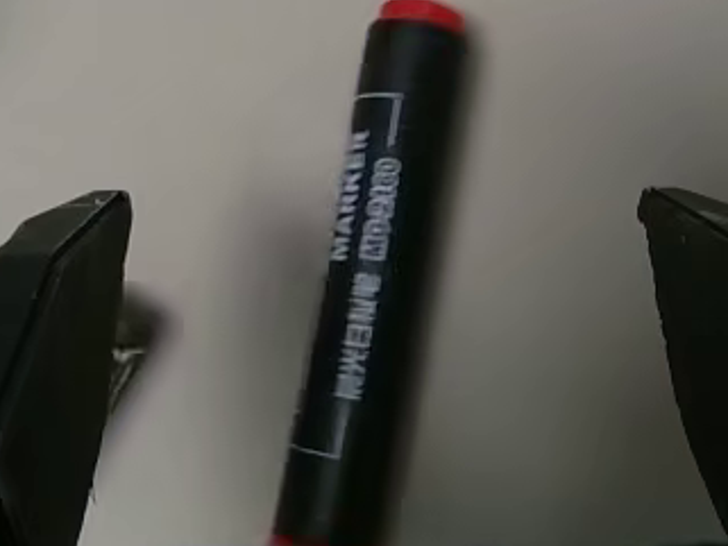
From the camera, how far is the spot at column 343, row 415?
Roughly 14 centimeters.

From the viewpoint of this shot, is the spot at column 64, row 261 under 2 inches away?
Nope.

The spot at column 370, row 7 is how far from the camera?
16 centimeters.

